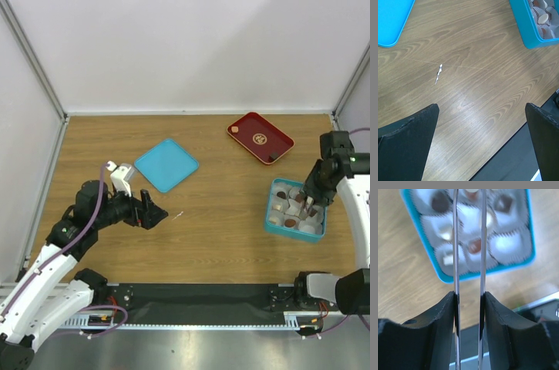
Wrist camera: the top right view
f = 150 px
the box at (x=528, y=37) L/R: right
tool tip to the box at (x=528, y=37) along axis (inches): 12.9
